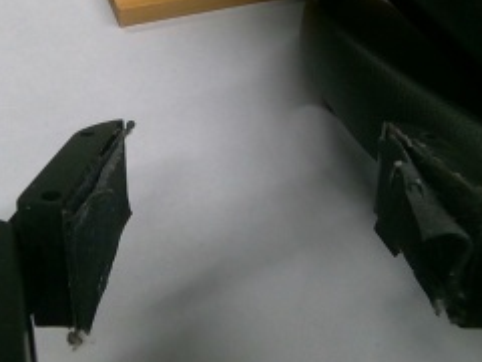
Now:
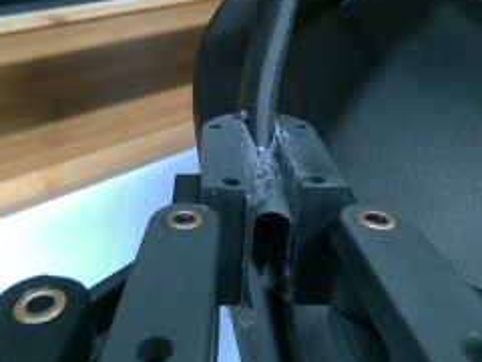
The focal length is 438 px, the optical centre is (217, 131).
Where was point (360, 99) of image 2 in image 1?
out of view
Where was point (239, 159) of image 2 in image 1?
moved
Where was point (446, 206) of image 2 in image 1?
out of view
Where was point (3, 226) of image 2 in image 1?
[224, 17]
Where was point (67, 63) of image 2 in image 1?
out of view
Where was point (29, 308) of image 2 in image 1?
on the gripper
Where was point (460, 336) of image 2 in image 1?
on the gripper
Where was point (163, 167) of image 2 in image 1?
out of view
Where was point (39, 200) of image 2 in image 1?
out of view
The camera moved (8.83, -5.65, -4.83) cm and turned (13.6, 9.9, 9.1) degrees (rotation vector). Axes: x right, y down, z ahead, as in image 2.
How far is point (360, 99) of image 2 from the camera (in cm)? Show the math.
Same point in image 1: out of view, so can't triangulate
Depth by eye ≈ 19.4 cm
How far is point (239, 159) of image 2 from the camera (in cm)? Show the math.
Same point in image 1: it moved, so can't triangulate
Depth by eye ≈ 9.0 cm
